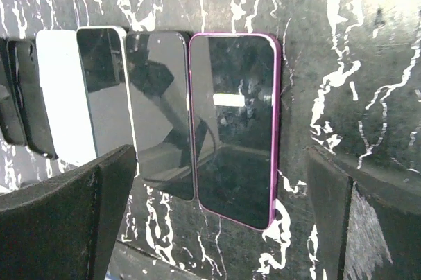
The lateral move that lines the hand up with the purple-rimmed phone at column 234, row 127 is 0.009 m right.
The purple-rimmed phone at column 234, row 127 lies ahead of the gripper tips, along the gripper axis, by 0.055 m.
